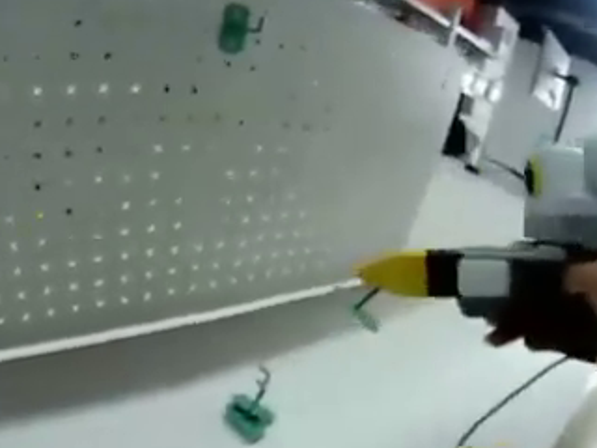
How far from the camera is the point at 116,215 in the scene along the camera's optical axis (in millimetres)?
323

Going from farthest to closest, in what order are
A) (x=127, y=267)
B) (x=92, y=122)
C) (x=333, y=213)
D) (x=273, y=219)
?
1. (x=333, y=213)
2. (x=273, y=219)
3. (x=127, y=267)
4. (x=92, y=122)

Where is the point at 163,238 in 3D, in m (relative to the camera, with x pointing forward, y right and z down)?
(0.364, -0.128, 0.012)

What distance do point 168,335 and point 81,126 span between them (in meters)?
0.25

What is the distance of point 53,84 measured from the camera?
24.0 cm

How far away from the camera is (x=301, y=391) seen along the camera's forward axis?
385mm

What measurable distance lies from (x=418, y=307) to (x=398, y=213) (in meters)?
0.15

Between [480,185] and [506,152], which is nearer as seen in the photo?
[480,185]

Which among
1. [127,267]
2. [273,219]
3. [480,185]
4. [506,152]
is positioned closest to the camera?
[127,267]

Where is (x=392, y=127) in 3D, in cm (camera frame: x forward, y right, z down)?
(48.8, 12.0, -12.4)

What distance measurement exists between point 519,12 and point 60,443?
18.112 ft

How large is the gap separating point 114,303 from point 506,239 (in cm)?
105.5

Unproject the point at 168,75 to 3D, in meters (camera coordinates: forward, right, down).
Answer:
(0.294, -0.101, -0.123)

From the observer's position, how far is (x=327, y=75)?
0.39 metres

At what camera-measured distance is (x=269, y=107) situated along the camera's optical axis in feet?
1.21

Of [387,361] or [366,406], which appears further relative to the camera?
[387,361]

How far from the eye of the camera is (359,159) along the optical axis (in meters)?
0.48

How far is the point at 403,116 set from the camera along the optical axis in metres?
0.49

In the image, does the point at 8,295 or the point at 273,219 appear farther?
the point at 273,219

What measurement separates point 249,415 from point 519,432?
34.1 cm

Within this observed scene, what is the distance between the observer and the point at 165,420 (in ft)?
1.01

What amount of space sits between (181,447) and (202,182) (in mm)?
240

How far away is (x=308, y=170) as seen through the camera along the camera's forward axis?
0.44 m
